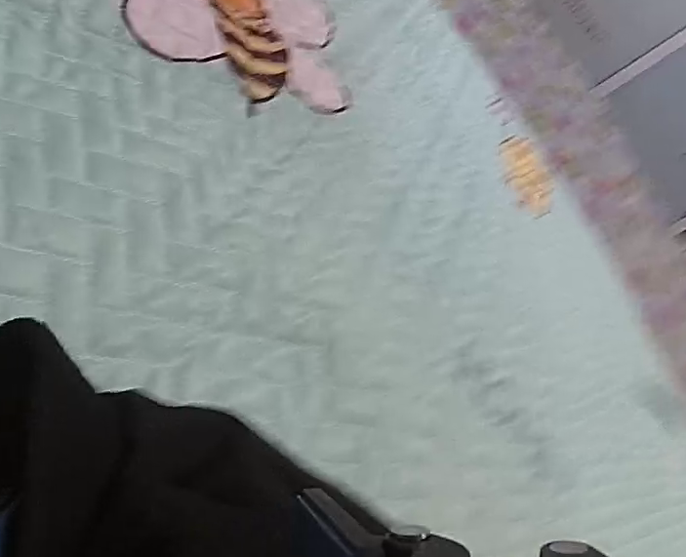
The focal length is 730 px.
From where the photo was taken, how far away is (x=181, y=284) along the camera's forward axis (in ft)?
0.78

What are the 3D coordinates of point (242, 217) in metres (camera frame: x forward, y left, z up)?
(0.279, 0.039, 0.024)

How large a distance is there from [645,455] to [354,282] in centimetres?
40.0

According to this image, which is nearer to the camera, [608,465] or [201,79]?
[201,79]

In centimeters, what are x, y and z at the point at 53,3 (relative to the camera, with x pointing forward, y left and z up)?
(24.3, 10.3, 10.6)

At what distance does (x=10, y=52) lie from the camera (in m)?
0.22

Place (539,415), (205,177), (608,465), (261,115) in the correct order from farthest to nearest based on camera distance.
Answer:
(608,465) > (539,415) > (261,115) > (205,177)

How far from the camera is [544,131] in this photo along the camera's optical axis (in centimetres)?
80.2

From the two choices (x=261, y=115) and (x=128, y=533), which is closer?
(x=128, y=533)

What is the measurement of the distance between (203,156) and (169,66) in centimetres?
4.2

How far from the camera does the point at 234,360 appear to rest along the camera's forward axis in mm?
245

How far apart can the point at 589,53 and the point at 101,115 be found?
214.2 centimetres

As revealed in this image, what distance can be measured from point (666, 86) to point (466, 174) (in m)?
1.91

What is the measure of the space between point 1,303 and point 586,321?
1.660 ft

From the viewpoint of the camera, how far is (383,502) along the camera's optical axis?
279 mm

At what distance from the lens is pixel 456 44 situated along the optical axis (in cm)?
64.3

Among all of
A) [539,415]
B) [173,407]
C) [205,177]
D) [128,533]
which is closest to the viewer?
[128,533]

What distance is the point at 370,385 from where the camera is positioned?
0.996ft

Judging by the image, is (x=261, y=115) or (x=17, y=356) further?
(x=261, y=115)

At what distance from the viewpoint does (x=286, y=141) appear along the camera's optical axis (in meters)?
0.33

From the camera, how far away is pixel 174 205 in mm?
252

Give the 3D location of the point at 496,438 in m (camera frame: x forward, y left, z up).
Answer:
(0.376, -0.084, -0.082)

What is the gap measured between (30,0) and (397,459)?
232mm
